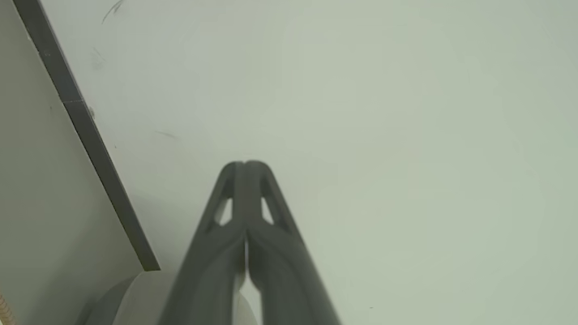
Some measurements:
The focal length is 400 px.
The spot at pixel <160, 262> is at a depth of 1.017 meters.
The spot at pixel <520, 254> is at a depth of 0.931 meters.
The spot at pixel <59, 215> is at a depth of 0.703 meters.
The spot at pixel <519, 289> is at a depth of 1.009 meters.
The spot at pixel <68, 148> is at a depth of 0.732 meters.
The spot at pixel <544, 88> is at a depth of 0.684 meters.
